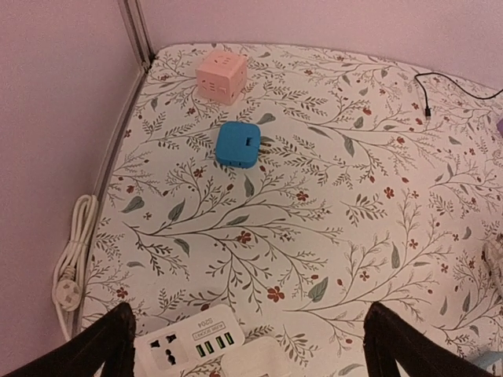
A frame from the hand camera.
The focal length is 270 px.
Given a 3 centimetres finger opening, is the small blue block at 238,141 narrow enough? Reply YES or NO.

NO

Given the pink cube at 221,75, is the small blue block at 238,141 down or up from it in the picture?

Down

